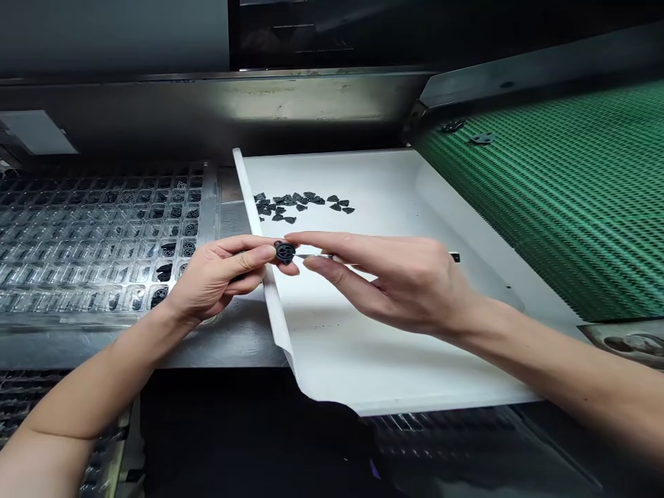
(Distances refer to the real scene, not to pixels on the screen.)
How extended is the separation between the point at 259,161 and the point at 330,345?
47.1cm

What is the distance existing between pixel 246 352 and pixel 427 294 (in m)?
0.24

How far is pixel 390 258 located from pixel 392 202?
381mm

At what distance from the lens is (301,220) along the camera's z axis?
1.401ft

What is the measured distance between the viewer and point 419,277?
17.4 cm

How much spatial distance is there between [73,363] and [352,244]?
0.40m

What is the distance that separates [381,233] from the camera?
0.47 m

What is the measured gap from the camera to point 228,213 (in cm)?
41.1

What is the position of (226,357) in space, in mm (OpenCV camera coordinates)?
(-133, 197, 264)

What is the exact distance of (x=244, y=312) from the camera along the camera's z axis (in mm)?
305

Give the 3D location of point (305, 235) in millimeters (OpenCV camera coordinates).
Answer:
(-21, -15, 186)

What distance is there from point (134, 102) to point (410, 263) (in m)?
1.36

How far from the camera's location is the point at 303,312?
0.34 meters

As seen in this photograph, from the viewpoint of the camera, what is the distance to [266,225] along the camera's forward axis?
1.297 ft

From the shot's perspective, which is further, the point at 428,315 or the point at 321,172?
the point at 321,172

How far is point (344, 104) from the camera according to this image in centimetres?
42.8

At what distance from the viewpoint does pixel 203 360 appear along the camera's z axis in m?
0.25

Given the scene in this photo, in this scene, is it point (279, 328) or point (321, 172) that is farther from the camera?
point (321, 172)

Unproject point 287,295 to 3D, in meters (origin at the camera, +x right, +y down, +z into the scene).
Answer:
(-0.065, 0.096, 0.339)

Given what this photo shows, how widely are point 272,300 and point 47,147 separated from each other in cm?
57.6
